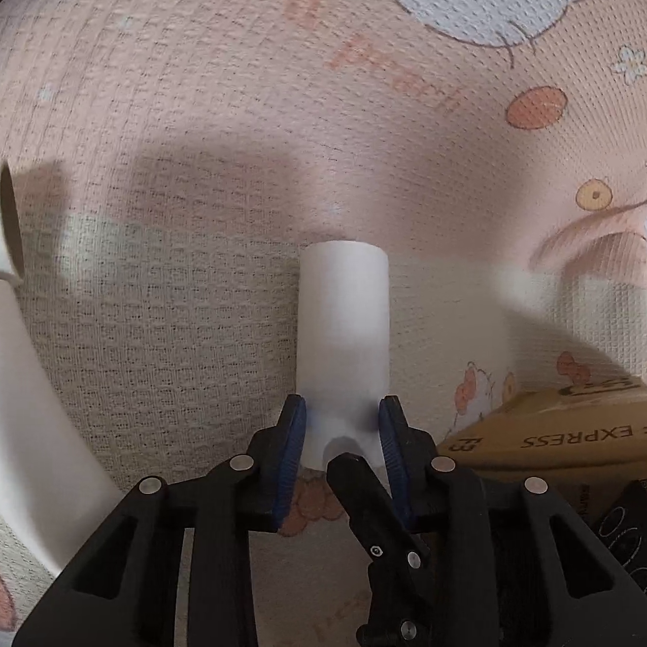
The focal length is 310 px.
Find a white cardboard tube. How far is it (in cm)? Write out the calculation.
Position in the image: (343, 313)
Opposite edges: (342, 452), (343, 241)
Size in pixels = sqrt((343 - 342)^2 + (452 - 241)^2) = 211 px
Physical size: about 8.7 cm
Distance = focal length * physical size / size in pixels = 310 * 8.7 / 211 = 12.8 cm
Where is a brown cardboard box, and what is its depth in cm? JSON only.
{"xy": [591, 439], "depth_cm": 13.3}
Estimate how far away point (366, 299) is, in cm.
12.8
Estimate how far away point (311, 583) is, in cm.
12.4
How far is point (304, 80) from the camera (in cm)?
12.6
